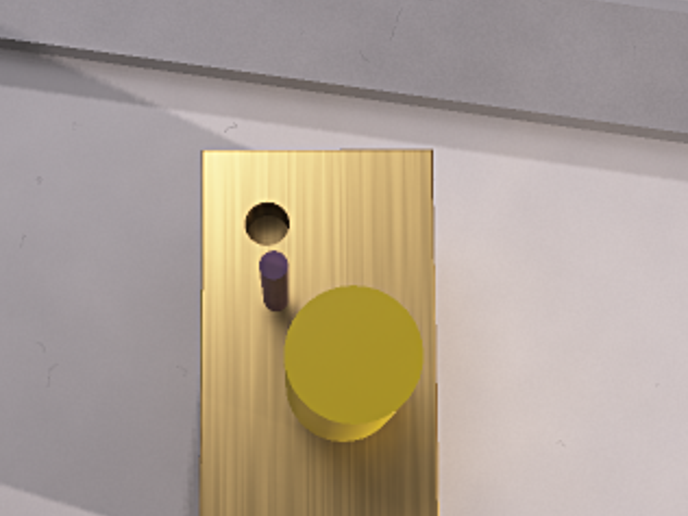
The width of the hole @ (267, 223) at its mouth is 1.0 centimeters.
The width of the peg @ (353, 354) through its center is 2.4 centimeters.
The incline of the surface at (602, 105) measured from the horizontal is 0 deg.
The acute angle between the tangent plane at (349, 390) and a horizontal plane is 0 deg.
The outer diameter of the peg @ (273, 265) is 0.5 centimeters.
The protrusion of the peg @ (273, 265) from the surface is 4.0 centimeters.
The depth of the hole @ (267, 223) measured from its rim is 1.3 centimeters.
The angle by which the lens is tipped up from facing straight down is 11 deg.
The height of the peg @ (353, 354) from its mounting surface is 5.4 centimeters.
